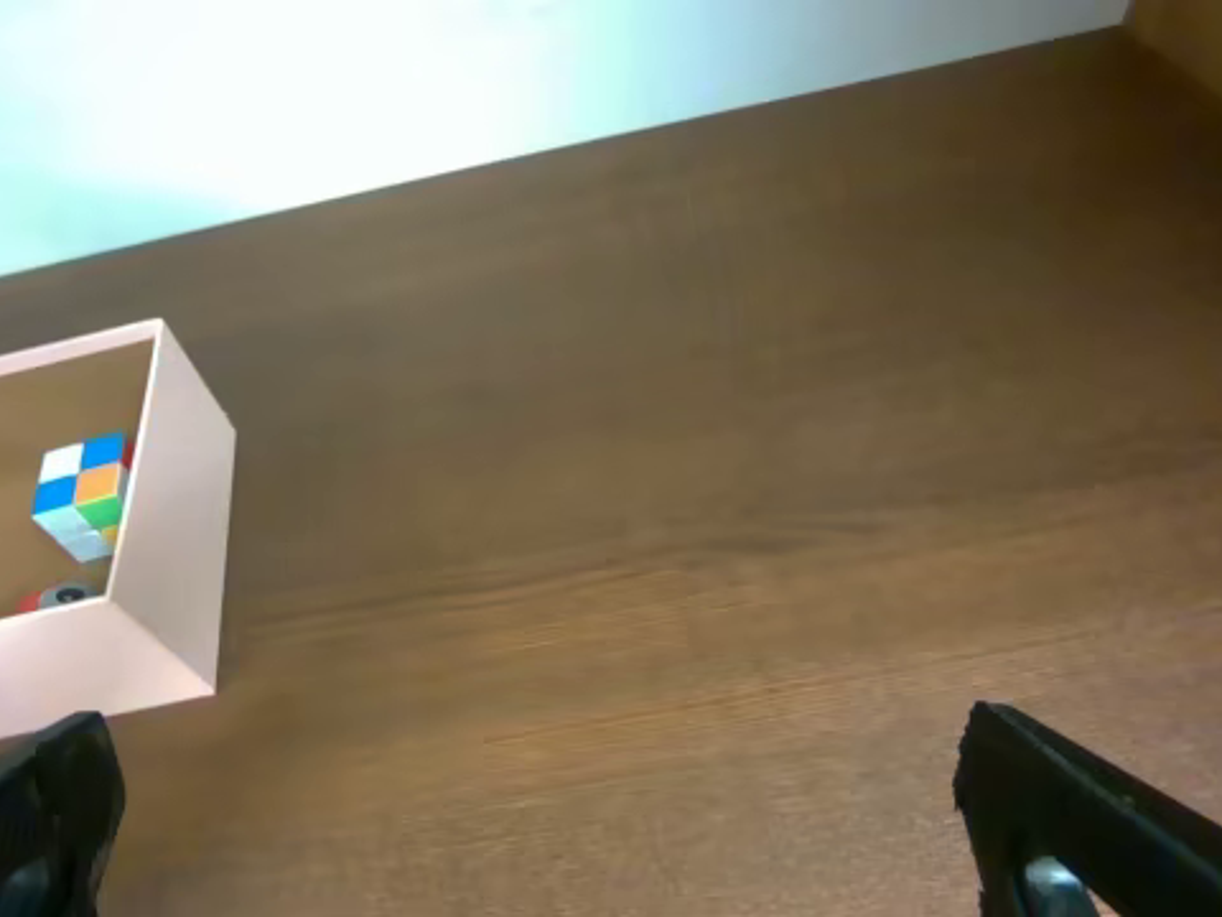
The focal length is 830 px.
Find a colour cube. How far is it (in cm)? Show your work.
Location: (80, 475)
Opposite edges: (70, 554), (89, 439)
Size in the image = √((89 − 70)² + (554 − 439)²) = 117 px
Actual size ≈ 6.9 cm
Distance = focal length × actual size / size in the image = 830 × 6.9 / 117 = 48.9 cm
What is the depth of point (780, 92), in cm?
69.1
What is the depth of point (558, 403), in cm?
51.9
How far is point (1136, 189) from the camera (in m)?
0.557
